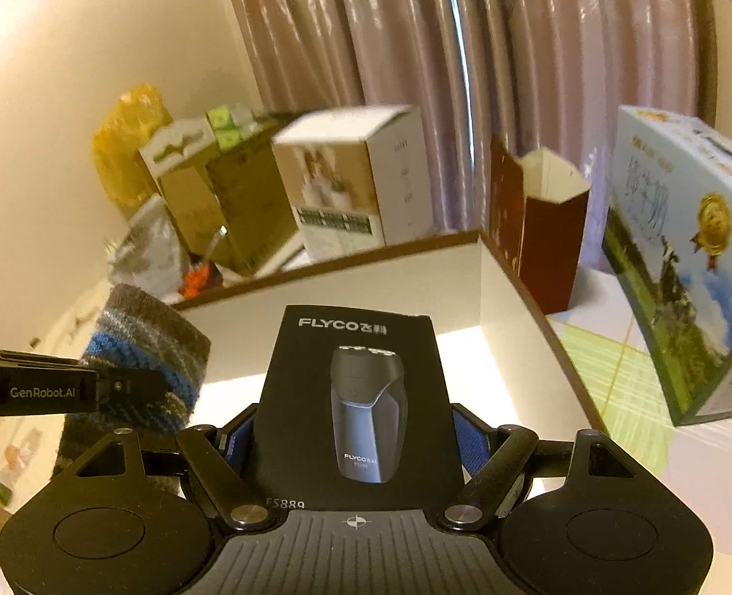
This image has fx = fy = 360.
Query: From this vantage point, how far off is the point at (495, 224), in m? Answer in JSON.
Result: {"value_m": 0.366}
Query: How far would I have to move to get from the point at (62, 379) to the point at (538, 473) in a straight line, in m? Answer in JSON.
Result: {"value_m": 0.177}
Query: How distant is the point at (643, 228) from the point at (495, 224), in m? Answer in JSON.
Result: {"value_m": 0.168}
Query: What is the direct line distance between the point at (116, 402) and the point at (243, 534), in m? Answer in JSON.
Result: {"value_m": 0.155}
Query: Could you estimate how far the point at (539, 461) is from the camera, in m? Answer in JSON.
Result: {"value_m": 0.073}
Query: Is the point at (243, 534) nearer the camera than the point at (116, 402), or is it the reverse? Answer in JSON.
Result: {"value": "point at (243, 534)"}
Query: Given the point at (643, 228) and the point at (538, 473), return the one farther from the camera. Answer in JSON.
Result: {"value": "point at (643, 228)"}
